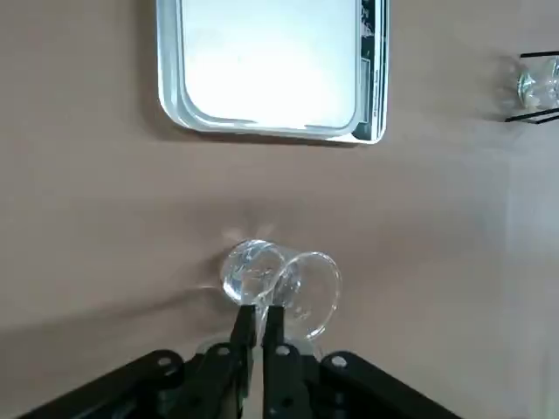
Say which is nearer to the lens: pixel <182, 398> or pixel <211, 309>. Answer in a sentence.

Pixel <182, 398> is in front.

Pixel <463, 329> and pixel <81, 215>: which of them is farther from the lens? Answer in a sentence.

The farther one is pixel <463, 329>.

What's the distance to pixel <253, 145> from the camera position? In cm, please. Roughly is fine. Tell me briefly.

Maybe 26 centimetres.

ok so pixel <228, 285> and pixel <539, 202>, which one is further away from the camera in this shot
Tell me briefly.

Looks like pixel <539, 202>.

